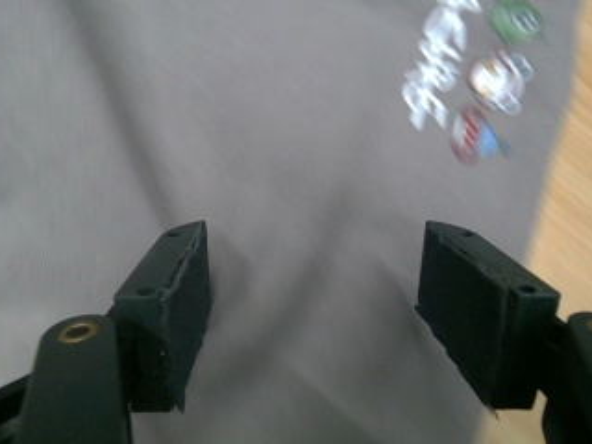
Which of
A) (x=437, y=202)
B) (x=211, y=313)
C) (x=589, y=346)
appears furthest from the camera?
(x=437, y=202)

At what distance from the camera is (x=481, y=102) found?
0.157 metres

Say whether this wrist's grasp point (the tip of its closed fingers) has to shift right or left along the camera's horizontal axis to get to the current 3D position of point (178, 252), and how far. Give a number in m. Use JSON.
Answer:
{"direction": "left", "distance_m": 0.029}

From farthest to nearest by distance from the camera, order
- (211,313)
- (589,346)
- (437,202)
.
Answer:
1. (437,202)
2. (211,313)
3. (589,346)

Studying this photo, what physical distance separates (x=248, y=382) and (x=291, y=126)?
0.293 feet

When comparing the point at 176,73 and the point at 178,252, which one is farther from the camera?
the point at 176,73

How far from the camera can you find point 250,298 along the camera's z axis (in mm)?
122

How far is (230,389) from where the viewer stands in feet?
0.313

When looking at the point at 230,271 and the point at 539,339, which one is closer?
the point at 539,339

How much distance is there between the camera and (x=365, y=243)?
0.138 m

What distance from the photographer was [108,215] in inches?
5.00

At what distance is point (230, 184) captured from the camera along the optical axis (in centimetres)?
13.9

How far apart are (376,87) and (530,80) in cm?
6.4

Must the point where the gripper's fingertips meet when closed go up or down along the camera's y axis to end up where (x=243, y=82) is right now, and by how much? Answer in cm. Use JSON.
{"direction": "up", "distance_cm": 5.8}

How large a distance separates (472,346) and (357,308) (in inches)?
2.06

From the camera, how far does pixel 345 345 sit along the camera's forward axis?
10.8cm

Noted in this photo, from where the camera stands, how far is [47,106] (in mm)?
134

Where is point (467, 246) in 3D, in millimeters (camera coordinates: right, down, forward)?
(36, 5, 87)

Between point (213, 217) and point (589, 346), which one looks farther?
point (213, 217)

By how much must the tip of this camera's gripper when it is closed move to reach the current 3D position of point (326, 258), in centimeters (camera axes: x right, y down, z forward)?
(0.6, 0.6, 2.2)

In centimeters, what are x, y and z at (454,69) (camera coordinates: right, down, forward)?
(6.2, -6.0, 16.0)

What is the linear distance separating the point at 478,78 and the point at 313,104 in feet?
0.221

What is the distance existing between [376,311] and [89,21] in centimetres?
14.2

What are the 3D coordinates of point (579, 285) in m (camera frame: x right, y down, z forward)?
(0.095, 0.021, 0.137)

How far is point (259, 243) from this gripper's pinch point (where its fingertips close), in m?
0.027

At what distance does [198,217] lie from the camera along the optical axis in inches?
5.27

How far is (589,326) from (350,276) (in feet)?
0.240
